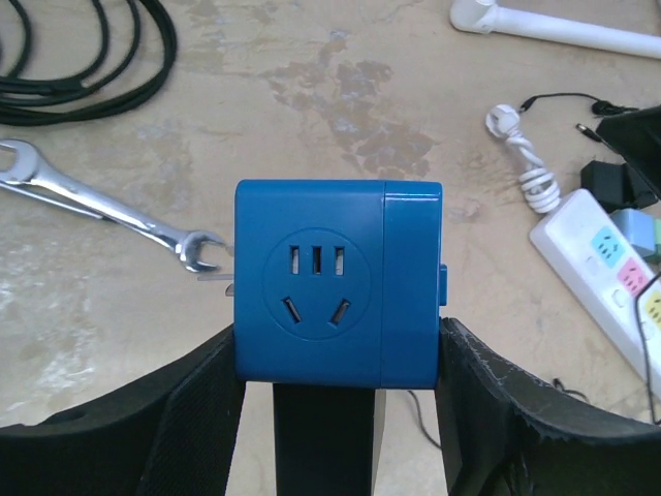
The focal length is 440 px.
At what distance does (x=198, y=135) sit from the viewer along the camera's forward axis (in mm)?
373

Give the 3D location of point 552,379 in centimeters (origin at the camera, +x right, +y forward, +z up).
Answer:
(20.9, 39.8, -12.4)

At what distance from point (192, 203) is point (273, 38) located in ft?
0.584

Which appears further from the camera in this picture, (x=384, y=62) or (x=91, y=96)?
(x=384, y=62)

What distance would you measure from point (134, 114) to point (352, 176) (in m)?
0.182

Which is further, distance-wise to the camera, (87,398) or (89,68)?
(89,68)

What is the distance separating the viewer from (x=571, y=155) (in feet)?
1.576

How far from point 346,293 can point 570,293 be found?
39.4 cm

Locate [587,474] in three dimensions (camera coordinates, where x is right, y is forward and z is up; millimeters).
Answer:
(31, 51, -28)

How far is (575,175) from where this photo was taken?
474 mm

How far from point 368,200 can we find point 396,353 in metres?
0.042

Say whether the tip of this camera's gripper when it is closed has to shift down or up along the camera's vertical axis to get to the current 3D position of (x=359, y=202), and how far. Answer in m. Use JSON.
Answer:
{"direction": "up", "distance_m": 0.038}

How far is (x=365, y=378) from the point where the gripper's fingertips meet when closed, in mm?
30

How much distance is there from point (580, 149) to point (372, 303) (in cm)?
47.9

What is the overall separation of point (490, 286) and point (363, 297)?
12.67 inches

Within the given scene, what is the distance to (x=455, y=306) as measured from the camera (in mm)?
392

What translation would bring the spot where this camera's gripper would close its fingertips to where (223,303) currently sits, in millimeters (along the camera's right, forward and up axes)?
(-85, 194, -16)

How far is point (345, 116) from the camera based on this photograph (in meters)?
0.415

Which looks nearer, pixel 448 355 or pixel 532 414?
pixel 532 414

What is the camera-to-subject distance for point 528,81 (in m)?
0.492

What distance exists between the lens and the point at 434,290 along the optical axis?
116 mm

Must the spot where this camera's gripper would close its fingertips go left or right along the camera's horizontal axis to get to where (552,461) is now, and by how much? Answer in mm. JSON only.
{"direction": "right", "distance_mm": 25}

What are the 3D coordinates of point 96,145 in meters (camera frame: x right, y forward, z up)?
(-0.175, 0.350, 0.077)

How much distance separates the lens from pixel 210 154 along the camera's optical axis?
371 millimetres

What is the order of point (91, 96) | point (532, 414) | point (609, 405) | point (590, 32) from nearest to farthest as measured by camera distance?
1. point (532, 414)
2. point (91, 96)
3. point (609, 405)
4. point (590, 32)

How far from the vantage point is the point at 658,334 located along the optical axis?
0.406 meters

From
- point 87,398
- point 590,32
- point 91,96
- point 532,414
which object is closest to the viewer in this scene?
point 532,414
